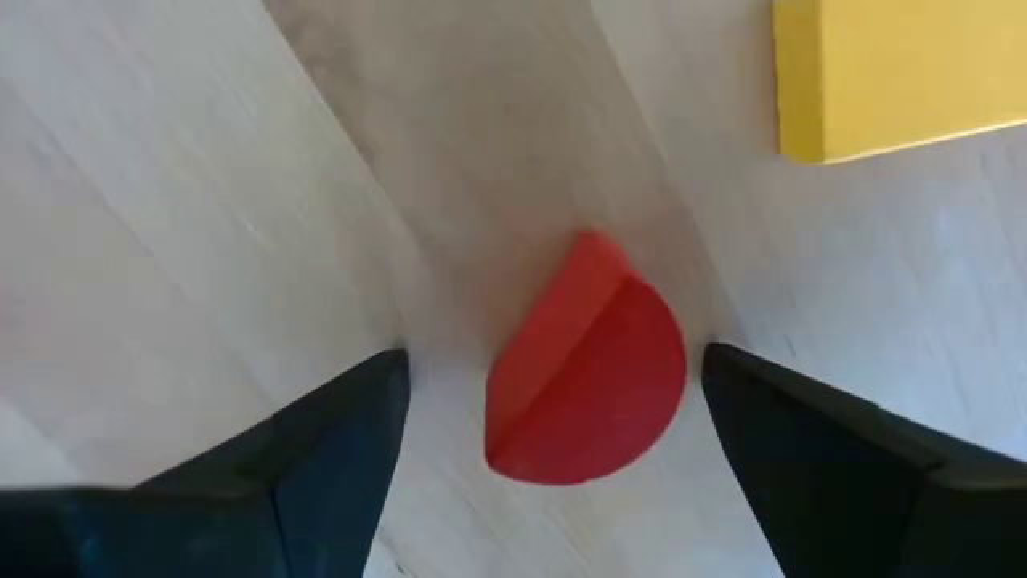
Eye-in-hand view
how wide the red half-round block near [586, 368] is?
(1) 1.8 centimetres
(2) 6.1 centimetres
(3) 3.3 centimetres
(4) 1.0 centimetres
Answer: 3
Say the depth of the yellow block near [899, 73].
(1) 5.1 centimetres
(2) 23.1 centimetres
(3) 8.4 centimetres
(4) 13.9 centimetres
Answer: 3
How far is the red half-round block near [586, 368] from me, looking through this camera?
(1) 8.8 centimetres
(2) 18.3 centimetres
(3) 4.2 centimetres
Answer: 1
